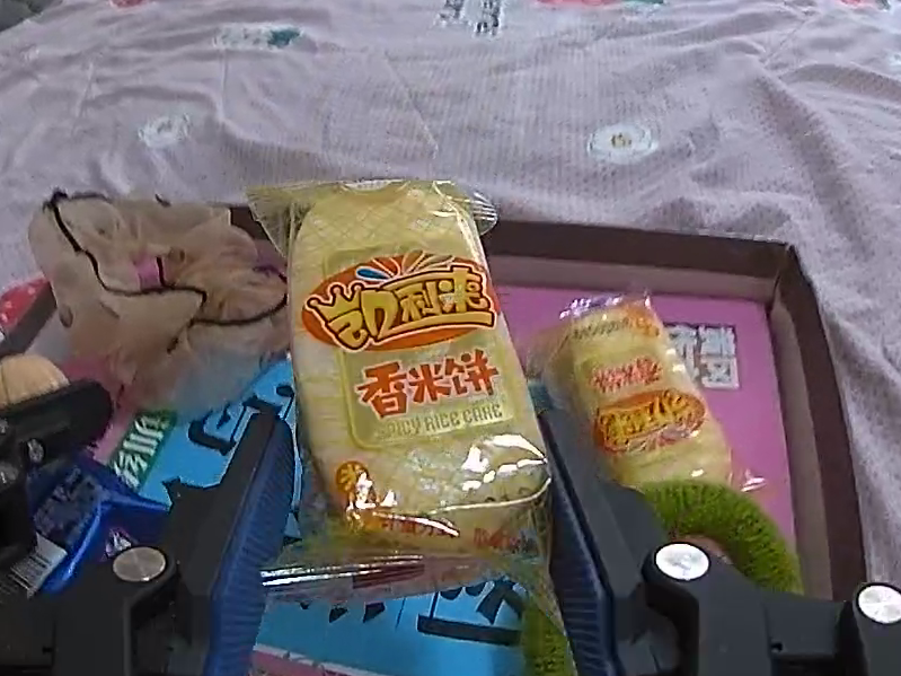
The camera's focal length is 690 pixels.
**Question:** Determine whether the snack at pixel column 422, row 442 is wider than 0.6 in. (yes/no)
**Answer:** yes

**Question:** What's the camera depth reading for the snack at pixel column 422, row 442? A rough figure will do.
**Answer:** Estimated at 4 in.

